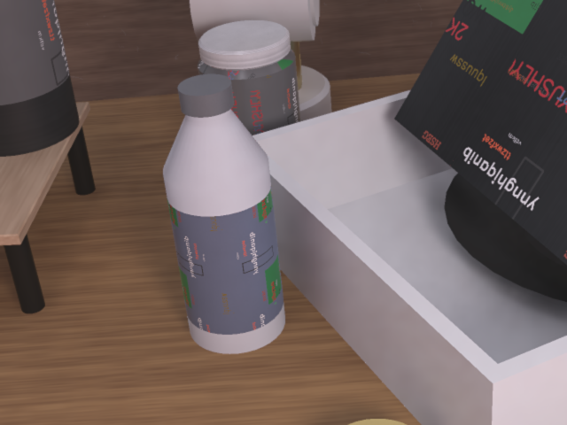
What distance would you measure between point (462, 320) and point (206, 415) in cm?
16.9

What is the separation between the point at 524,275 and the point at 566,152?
0.283ft

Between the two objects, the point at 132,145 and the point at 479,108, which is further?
the point at 132,145

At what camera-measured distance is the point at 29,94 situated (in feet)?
2.26

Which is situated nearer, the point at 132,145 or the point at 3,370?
the point at 3,370

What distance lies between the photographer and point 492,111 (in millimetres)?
622

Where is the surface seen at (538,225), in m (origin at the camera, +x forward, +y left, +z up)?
(0.575, -0.150, -0.008)

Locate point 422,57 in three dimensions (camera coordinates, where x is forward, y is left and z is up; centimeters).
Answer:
(119.5, -17.0, 18.9)

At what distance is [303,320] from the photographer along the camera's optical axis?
2.044 ft

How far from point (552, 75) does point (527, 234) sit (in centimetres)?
12.8

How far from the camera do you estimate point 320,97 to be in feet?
2.75

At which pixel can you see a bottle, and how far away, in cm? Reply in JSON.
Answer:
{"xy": [223, 223], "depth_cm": 55.2}

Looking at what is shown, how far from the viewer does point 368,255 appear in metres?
0.54

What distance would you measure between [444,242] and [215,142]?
0.21 meters

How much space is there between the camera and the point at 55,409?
57.0 centimetres

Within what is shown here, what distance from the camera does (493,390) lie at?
0.45 meters

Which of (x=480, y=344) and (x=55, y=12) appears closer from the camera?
(x=480, y=344)

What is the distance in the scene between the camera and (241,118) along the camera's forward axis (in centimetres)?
73.0
